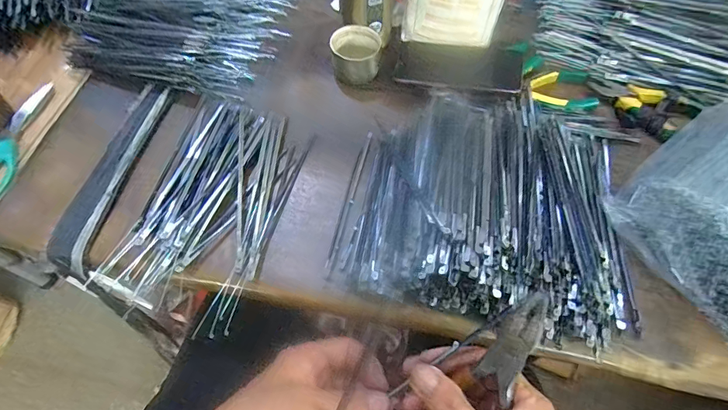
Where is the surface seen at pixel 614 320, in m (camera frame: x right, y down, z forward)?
(0.223, 0.103, 0.386)

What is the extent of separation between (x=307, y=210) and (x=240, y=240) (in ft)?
0.250

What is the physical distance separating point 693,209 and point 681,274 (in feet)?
0.201

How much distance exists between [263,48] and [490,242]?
396mm

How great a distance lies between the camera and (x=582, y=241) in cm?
38.6

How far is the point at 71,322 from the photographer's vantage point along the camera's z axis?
101.2 centimetres

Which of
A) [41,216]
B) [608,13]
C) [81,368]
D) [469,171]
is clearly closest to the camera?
[469,171]

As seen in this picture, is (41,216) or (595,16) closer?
(41,216)

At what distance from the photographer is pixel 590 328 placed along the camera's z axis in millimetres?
371

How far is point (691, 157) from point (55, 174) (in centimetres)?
67.1

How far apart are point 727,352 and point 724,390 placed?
32mm

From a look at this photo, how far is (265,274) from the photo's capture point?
42.7 centimetres

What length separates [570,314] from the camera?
379 millimetres

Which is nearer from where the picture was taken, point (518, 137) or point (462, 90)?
point (518, 137)

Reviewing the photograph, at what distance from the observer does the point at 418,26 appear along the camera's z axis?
0.557 m

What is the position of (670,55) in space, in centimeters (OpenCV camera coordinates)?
(37.1, -18.1, 52.3)

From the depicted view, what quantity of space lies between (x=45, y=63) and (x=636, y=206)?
75.4 cm

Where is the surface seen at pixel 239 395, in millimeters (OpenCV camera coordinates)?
(-75, 115, 262)

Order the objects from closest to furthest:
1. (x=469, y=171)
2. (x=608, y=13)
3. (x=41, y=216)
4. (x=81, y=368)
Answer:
(x=469, y=171) → (x=41, y=216) → (x=608, y=13) → (x=81, y=368)

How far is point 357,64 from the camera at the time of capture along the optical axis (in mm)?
543

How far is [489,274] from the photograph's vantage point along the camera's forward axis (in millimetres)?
353

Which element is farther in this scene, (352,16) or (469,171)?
(352,16)

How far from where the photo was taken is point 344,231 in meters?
0.449
